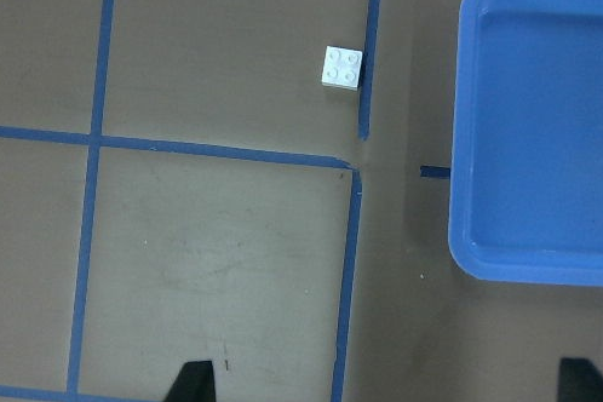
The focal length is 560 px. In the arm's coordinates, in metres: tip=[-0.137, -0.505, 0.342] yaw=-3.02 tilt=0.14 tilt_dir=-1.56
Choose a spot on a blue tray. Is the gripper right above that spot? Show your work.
Blue tray: at (591, 173)
Spot straight below the gripper: (357, 237)
Error right in the picture: about 0.214 m
Error up in the picture: about 0.054 m
Picture right, in the arm's axes = (cos(yaw), sin(yaw)) = (cos(-3.02), sin(-3.02)) = (-0.993, -0.121)
Picture up, in the arm's axes = (-sin(yaw), cos(yaw)) = (0.121, -0.993)
Move = error right * picture right + error up * picture up = 0.214 * (-0.993, -0.121) + 0.054 * (0.121, -0.993) = (-0.206, -0.080) m
New position = tip + move = (-0.137, -0.505) + (-0.206, -0.080) = (-0.343, -0.585) m
Length of the move = sqrt((-0.206)^2 + (-0.080)^2) = 0.221 m
Lined up (within 0.02 m)? 0.221 >= 0.02, so no
